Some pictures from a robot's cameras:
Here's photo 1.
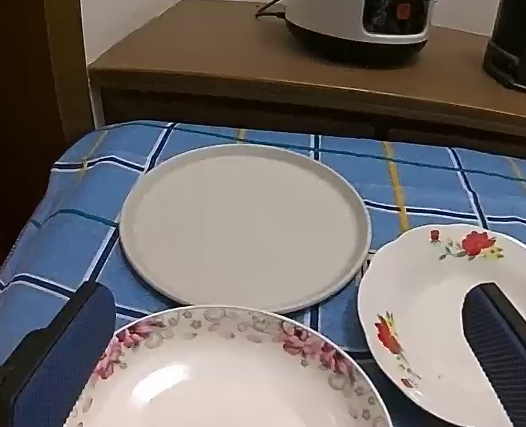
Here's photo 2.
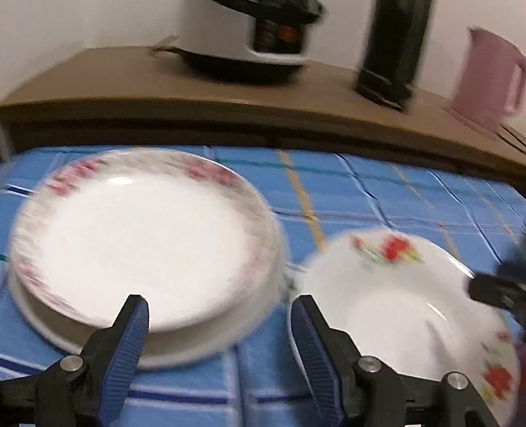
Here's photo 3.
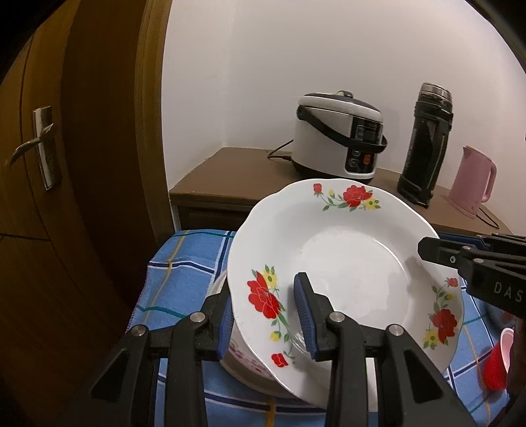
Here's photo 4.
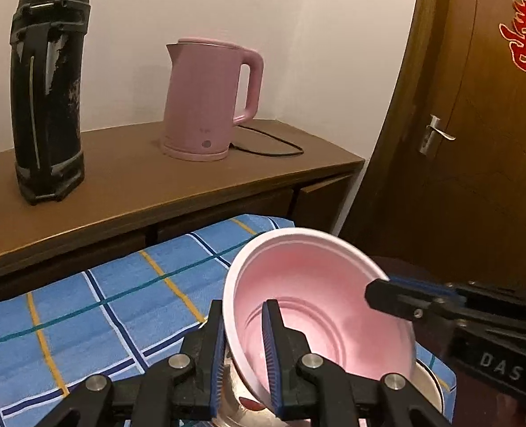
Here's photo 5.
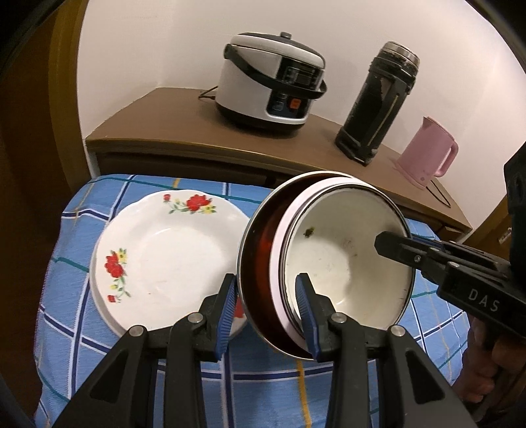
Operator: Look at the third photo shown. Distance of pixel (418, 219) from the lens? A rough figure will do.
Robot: Roughly 14 cm from the viewpoint.
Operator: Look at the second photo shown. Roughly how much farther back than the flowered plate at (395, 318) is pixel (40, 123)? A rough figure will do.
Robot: Pixel (40, 123) is 12 cm farther back.
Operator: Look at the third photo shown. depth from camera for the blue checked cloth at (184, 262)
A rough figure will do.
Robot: About 27 cm.
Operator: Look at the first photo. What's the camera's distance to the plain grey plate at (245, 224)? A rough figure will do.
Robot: Maybe 35 cm.
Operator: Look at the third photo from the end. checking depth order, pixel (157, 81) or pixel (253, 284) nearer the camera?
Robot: That would be pixel (253, 284).
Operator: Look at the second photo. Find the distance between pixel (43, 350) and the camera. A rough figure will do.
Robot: It's roughly 13 cm from the lens.
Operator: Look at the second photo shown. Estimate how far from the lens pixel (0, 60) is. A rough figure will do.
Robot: Depth: 26 cm.
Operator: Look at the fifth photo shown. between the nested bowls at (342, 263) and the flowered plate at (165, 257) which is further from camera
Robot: It would be the flowered plate.
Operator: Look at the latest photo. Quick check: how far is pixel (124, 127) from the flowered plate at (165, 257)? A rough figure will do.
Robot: My estimate is 28 cm.
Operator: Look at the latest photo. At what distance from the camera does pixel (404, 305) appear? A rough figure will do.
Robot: Depth: 11 cm.
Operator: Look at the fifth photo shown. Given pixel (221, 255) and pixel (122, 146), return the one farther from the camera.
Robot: It's pixel (122, 146).
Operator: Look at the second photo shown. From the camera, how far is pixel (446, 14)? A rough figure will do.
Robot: The camera is 66 cm from pixel (446, 14).
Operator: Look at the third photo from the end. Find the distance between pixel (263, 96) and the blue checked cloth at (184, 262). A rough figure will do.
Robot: Straight line: 60 cm.
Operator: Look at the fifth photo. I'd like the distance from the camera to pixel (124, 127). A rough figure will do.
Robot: 28 cm, roughly.
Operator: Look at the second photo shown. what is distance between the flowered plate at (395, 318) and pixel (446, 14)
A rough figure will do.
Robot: roughly 90 cm
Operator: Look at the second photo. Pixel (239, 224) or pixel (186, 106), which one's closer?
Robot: Looks like pixel (239, 224).
